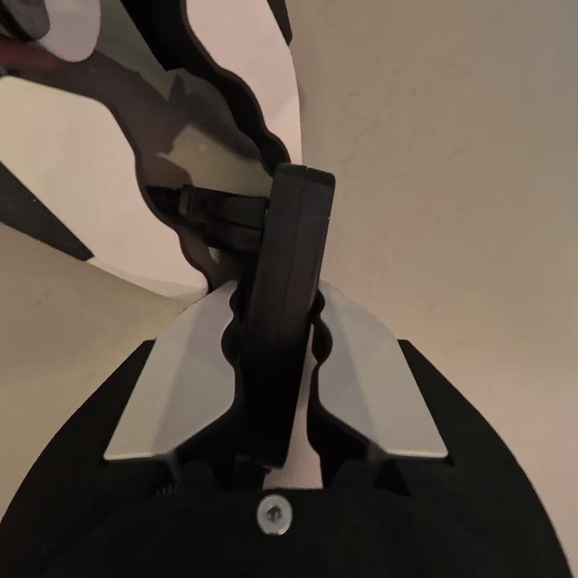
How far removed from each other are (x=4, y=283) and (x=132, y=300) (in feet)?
0.173

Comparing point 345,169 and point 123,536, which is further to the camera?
point 345,169

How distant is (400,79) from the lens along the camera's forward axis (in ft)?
0.561

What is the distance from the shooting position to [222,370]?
0.269ft

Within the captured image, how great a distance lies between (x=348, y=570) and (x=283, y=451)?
0.224ft

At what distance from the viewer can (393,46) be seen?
0.562 feet

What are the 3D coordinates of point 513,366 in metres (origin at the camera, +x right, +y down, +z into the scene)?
(0.125, 0.044, 0.174)

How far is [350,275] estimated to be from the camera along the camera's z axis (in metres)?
0.159

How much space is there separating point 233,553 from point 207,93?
174 mm

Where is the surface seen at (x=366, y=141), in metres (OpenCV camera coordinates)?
(0.040, -0.077, 0.165)

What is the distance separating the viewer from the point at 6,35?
0.272ft

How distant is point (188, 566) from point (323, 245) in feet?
0.318

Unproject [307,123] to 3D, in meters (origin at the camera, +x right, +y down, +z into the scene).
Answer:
(0.009, -0.084, 0.159)

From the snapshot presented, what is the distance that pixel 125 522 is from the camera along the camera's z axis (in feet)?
0.153

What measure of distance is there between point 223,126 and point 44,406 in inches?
5.99

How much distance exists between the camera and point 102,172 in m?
0.078

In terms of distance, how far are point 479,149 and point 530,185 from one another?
0.037 meters

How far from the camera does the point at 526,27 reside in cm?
18.8

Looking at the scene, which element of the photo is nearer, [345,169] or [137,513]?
[137,513]

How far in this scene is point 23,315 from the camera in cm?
12.9
